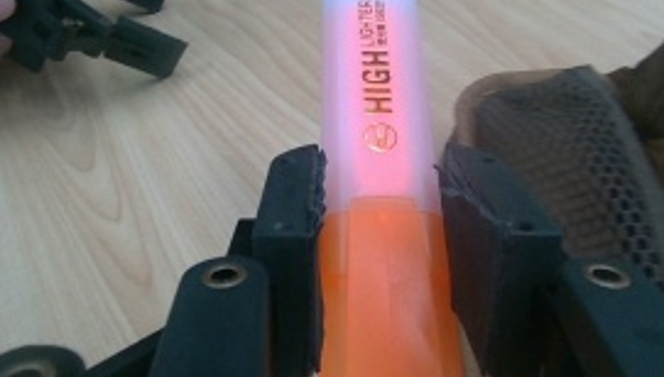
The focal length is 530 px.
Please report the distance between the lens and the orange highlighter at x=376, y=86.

approximately 4.1 in

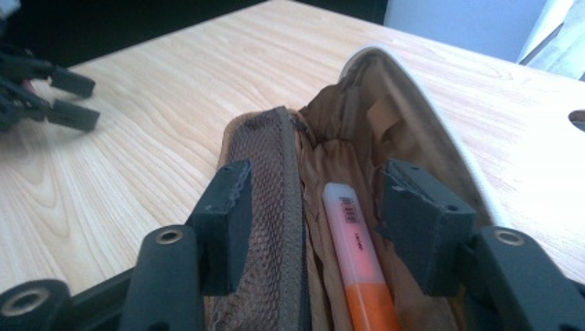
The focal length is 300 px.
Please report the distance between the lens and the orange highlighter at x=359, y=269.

approximately 7.1 in

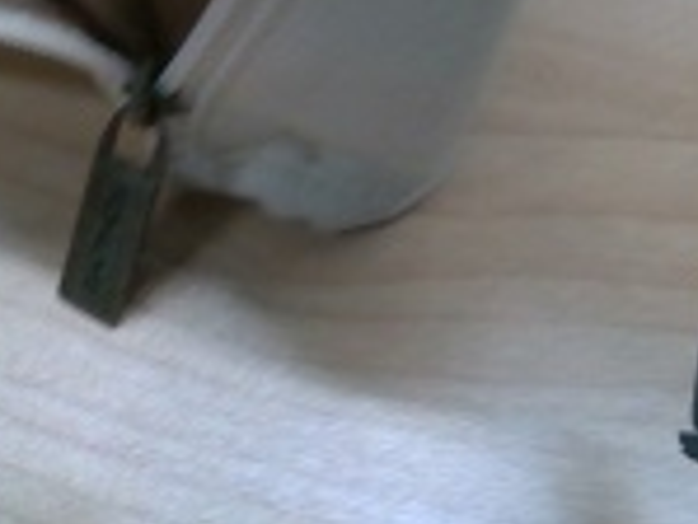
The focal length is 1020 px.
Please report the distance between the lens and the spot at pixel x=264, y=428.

approximately 5.1 in

